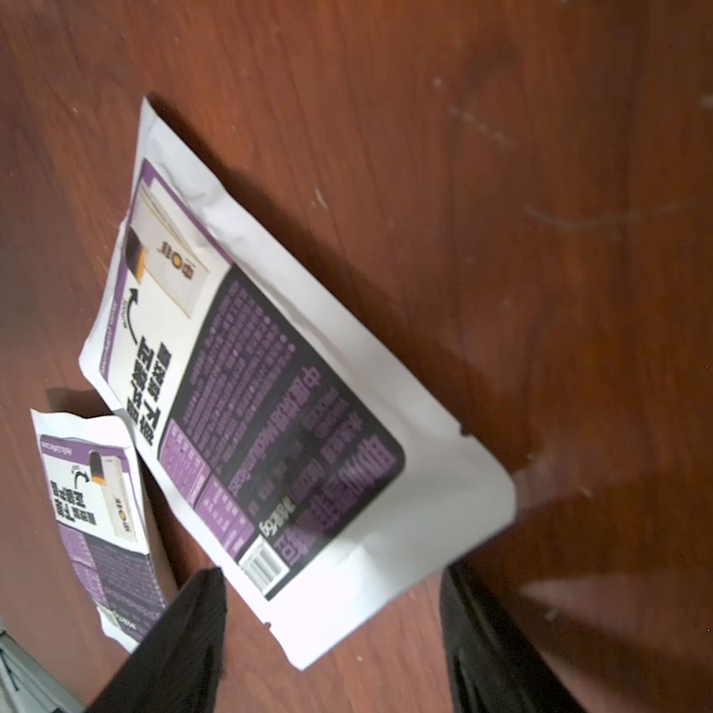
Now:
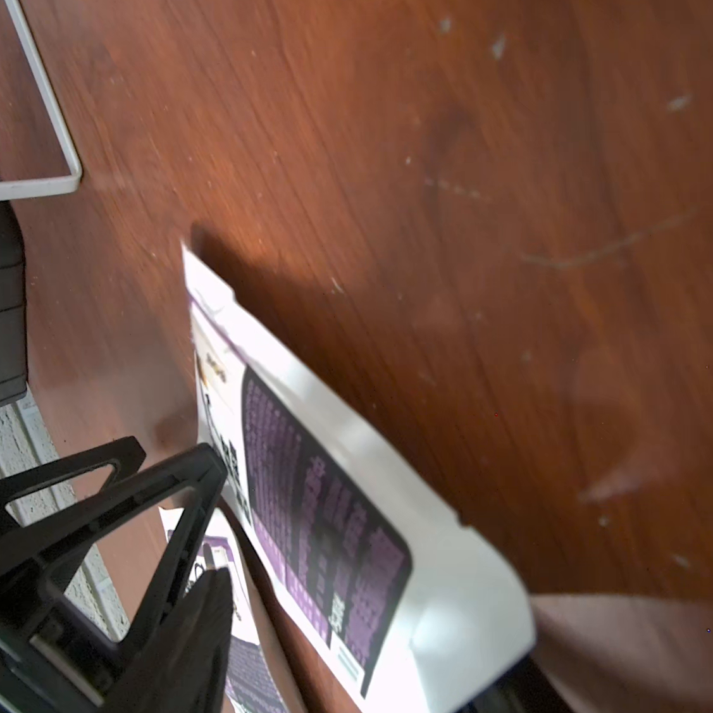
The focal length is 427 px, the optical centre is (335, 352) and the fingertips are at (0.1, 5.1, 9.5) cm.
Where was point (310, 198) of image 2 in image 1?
[310, 93]
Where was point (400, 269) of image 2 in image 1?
[397, 195]
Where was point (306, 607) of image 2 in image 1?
[222, 517]
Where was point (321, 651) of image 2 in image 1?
[219, 560]
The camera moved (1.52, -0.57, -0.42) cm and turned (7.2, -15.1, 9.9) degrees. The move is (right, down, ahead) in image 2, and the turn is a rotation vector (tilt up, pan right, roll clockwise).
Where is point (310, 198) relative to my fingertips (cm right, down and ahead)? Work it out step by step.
In image 1: (310, 93)
Lens distortion: small
Without the rotation = (310, 93) rotated by (-7.2, 15.1, -9.9) degrees = (384, 158)
Parallax in x = 384 - 310 = 74 px
Pixels from centre = 384 - 335 = 49 px
Depth = (focal length × move right - pixels from centre × move ahead) / parallax = (427 × 1.52 - 49 × (-0.42)) / 74 = (649.04 - (-20.58)) / 74 = 669.62 / 74 = 9.0 cm
Right of the camera ≈ -0.5 cm
Down from the camera ≈ -3.0 cm
From the fingertips = (right, down, depth) - fingertips = (-0.5, -3.0, 9.0) - (0.1, 5.1, 9.5) = (-0.6, -8.1, -0.5) cm
Between the fingers? no
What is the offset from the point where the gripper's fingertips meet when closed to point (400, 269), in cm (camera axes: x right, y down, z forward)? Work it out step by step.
In image 1: (397, 195)
Lens distortion: small
Without the rotation = (397, 195) rotated by (-7.2, 15.1, -9.9) degrees = (489, 227)
Parallax in x = 489 - 400 = 89 px
Pixels from centre = 489 - 335 = 154 px
Depth = (focal length × move right - pixels from centre × move ahead) / parallax = (427 × 1.52 - 154 × (-0.42)) / 89 = (649.04 - (-64.68)) / 89 = 713.72 / 89 = 8.0 cm
Right of the camera = (x - centre x) × depth / focal length = (400 - 335) × 8.0 / 427 = 1.2 cm
Down from the camera = (y - centre y) × depth / focal length = (269 - 352) × 8.0 / 427 = -1.6 cm
From the fingertips = (right, down, depth) - fingertips = (1.2, -1.6, 8.0) - (0.1, 5.1, 9.5) = (1.1, -6.7, -1.5) cm
Between the fingers? no
